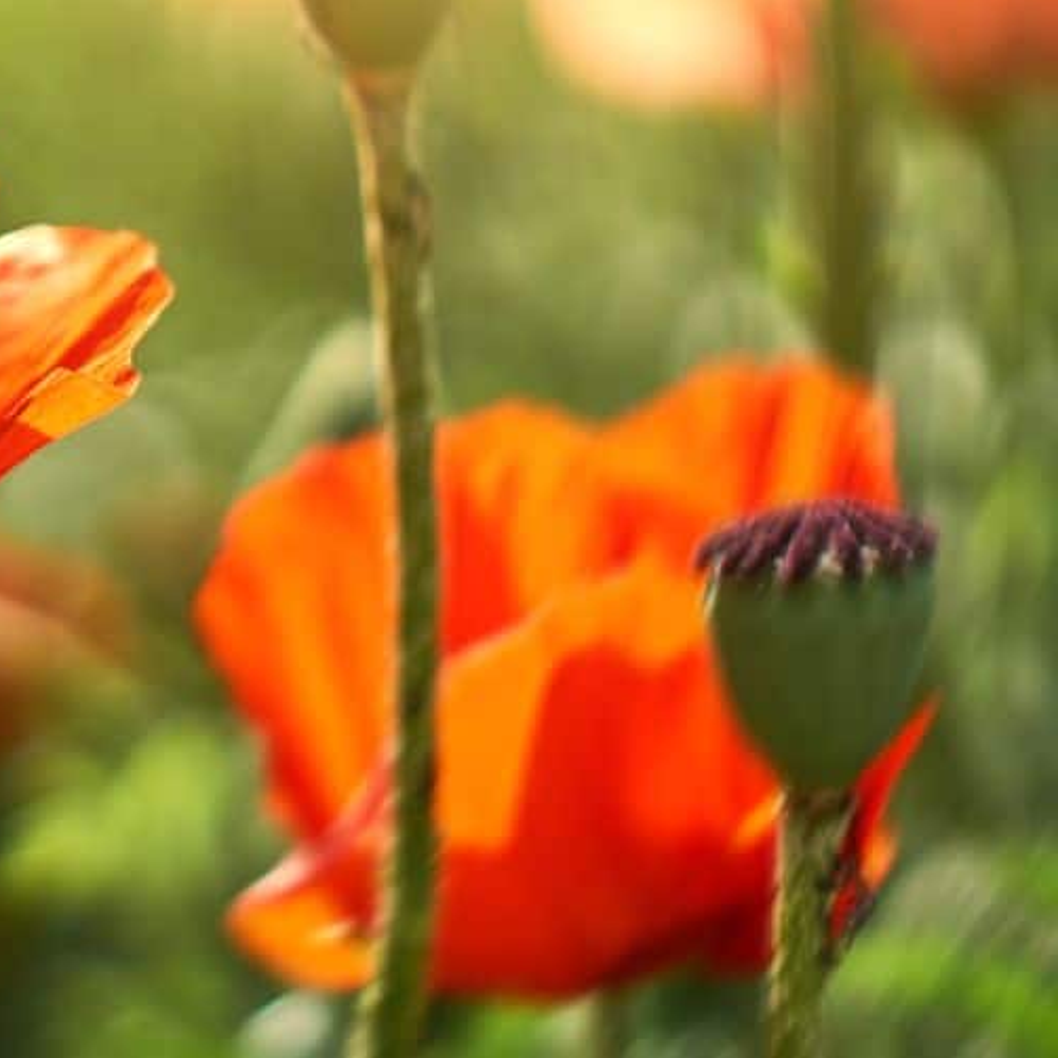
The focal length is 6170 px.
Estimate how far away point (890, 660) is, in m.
0.479
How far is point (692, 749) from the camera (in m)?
0.545
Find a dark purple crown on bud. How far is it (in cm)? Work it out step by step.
Location: (818, 542)
Endpoints: (700, 551), (932, 536)
Size in the image = sqrt((932 - 700)^2 + (551 - 536)^2) = 232 px
Real size ≈ 1.8 cm
Distance = focal length * real size / size in the image = 6170 * 1.8 / 232 = 47.9 cm
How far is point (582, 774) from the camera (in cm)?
54.4
